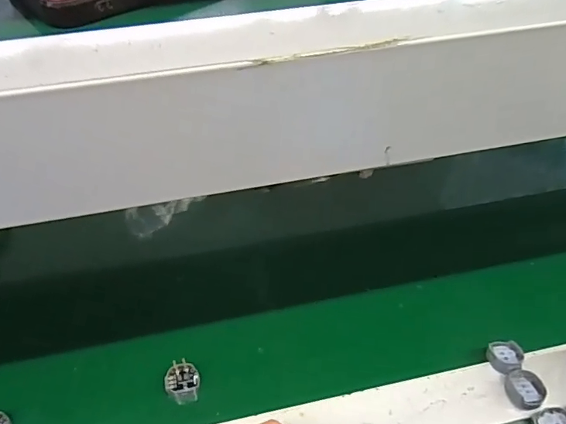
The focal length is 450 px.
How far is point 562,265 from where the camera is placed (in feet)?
1.633

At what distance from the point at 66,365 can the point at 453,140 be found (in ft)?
1.213

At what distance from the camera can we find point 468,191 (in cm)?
104.3

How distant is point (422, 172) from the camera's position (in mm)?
1057

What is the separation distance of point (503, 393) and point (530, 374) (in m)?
0.027

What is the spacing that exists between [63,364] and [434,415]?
32.1cm

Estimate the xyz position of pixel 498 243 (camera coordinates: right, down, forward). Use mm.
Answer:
(437, 64, 964)

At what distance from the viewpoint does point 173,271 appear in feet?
2.120

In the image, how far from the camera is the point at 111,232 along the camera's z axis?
71.9cm

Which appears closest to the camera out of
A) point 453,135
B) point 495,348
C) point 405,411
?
point 453,135

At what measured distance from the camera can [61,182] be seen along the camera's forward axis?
0.573 feet

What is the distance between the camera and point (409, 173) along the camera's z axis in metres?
1.061

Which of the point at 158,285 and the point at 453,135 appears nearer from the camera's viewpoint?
the point at 453,135

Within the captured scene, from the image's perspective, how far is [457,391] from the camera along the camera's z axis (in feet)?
1.277

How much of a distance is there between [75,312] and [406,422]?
42.6cm

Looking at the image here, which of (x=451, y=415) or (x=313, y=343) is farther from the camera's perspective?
(x=313, y=343)

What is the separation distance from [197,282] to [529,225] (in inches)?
27.58

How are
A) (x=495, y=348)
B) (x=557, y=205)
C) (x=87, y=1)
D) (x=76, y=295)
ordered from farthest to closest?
1. (x=557, y=205)
2. (x=76, y=295)
3. (x=495, y=348)
4. (x=87, y=1)

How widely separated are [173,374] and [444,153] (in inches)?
11.49

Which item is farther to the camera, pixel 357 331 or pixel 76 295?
pixel 76 295

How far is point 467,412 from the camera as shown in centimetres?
37.9

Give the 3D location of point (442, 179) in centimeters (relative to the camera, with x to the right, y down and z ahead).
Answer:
(35.7, -7.2, 105.5)

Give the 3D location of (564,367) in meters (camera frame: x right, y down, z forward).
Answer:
(0.224, 0.125, 0.382)
